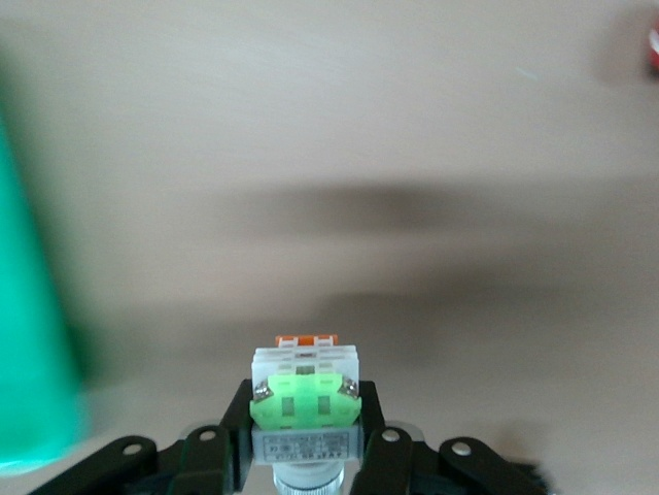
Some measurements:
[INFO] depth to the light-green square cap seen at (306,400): 5.2 in
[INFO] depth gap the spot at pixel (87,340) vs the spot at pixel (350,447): 4.8 in
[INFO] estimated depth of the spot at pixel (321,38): 7.9 in
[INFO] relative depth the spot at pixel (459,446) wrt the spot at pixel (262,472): -6.8 in
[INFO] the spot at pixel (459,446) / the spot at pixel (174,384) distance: 8.5 in
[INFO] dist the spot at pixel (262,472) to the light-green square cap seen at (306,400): 7.5 in
